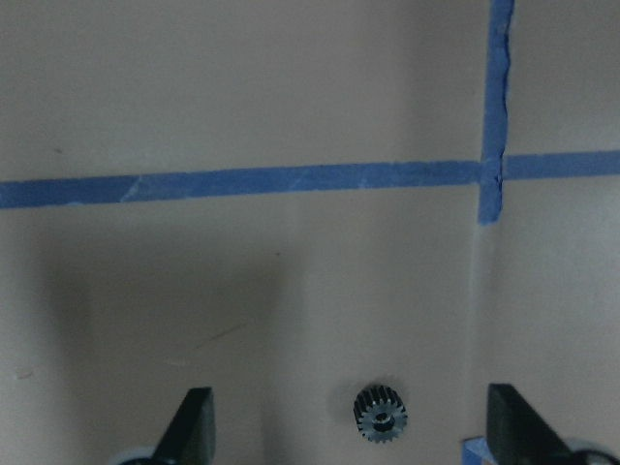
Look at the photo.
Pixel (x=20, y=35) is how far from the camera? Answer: 15.3 cm
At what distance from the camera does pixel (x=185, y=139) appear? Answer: 16.5 cm
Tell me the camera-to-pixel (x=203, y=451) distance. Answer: 13.3 cm
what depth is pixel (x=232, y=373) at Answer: 18.9 cm
